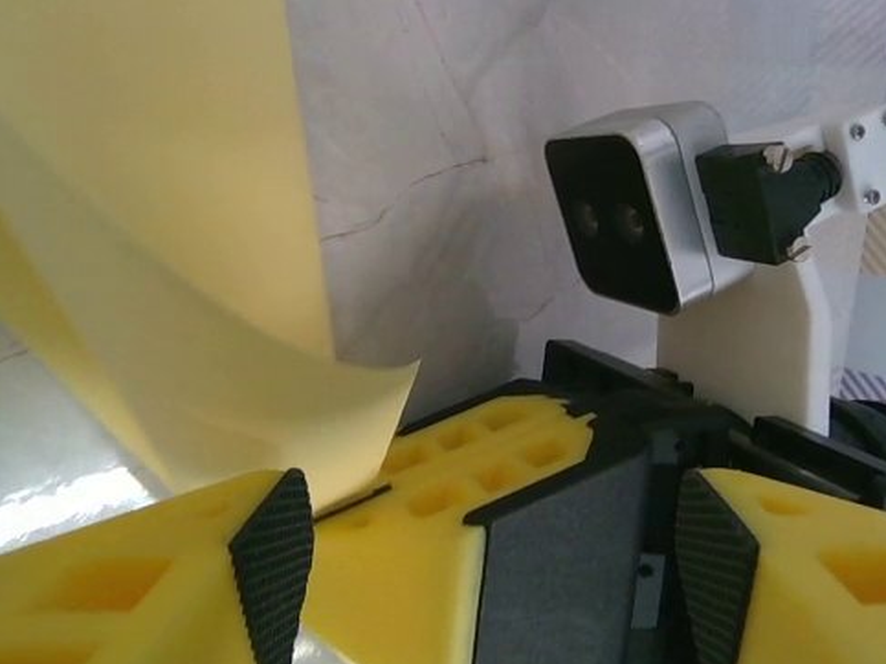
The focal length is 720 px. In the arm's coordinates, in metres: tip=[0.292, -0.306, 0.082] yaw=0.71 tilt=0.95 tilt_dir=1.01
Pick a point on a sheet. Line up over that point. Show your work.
Sheet: at (114, 123)
Where the gripper would land: (219, 391)
Offset right in the picture ≈ -0.012 m
Offset up in the picture ≈ 0.049 m
Picture right, in the arm's axes = (cos(yaw), sin(yaw)) = (cos(0.71), sin(0.71)) = (0.758, 0.652)
Picture up, in the arm's axes = (-sin(yaw), cos(yaw)) = (-0.652, 0.758)
Move = offset right × picture right + offset up × picture up = -0.012 × (0.758, 0.652) + 0.049 × (-0.652, 0.758) = (-0.041, 0.029) m
Target = tip + move = (0.292, -0.306) + (-0.041, 0.029) = (0.251, -0.277) m
Length of the move = √((-0.041)² + 0.029²) = 0.050 m
Lined up already (within 0.02 m)? 0.050 ≥ 0.02, so no
